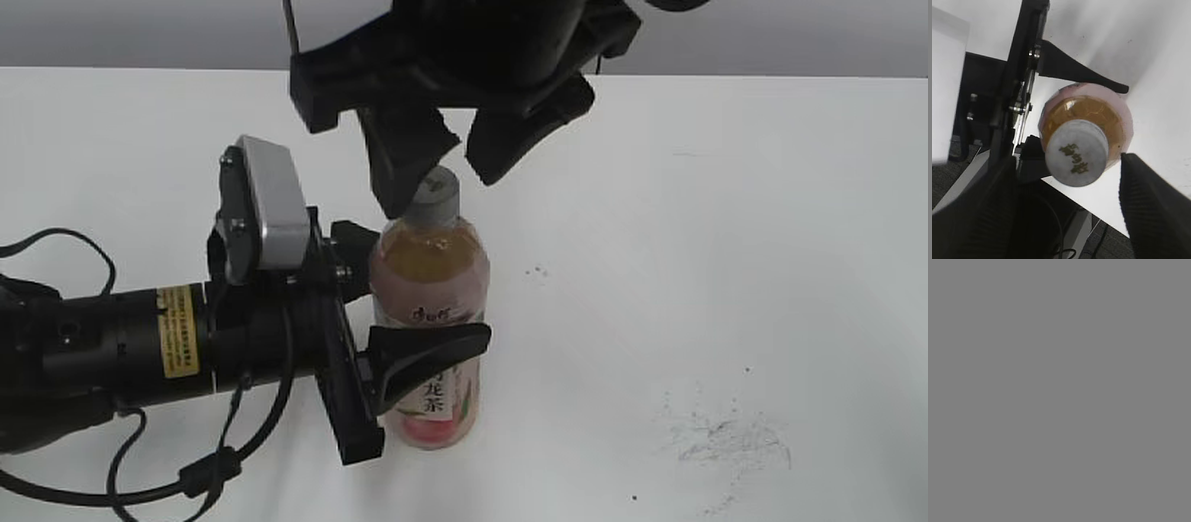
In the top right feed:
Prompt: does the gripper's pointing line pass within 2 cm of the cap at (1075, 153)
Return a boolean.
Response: true

